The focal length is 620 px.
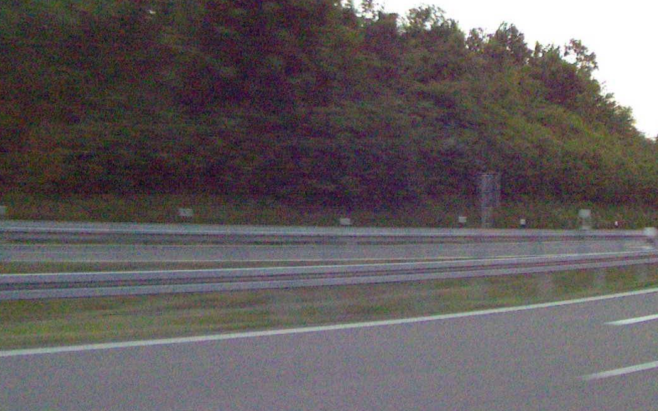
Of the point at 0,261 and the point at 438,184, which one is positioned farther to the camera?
the point at 438,184

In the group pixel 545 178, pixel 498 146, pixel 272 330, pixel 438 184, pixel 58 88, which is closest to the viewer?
pixel 272 330

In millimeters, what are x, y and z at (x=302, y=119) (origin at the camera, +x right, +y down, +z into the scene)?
(-1023, -3352, 25386)

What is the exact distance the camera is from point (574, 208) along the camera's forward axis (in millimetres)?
38938

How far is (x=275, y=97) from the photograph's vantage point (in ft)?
84.2

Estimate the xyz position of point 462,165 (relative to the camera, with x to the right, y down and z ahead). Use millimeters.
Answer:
(6944, -2004, 31548)

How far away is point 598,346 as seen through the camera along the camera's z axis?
286 inches

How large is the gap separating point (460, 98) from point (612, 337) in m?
27.4

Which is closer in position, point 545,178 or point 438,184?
point 438,184

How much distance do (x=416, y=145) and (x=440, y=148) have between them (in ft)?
8.90

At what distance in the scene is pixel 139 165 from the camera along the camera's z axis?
23323 millimetres

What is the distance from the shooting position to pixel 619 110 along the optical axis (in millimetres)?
66600

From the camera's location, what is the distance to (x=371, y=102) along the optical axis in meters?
31.9

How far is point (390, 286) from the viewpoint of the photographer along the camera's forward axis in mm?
12426

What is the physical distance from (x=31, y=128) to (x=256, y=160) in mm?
7872

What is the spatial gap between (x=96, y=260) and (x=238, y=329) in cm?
497

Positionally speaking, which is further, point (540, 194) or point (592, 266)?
point (540, 194)

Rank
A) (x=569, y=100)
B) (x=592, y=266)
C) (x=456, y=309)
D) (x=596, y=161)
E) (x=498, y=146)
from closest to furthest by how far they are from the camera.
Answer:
(x=456, y=309) < (x=592, y=266) < (x=498, y=146) < (x=596, y=161) < (x=569, y=100)

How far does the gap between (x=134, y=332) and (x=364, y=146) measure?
765 inches

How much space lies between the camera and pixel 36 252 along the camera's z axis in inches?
555

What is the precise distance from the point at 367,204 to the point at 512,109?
2154 cm

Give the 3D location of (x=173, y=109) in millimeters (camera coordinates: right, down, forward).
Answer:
(-5813, -3515, 24479)

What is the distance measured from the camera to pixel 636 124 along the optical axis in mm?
64733
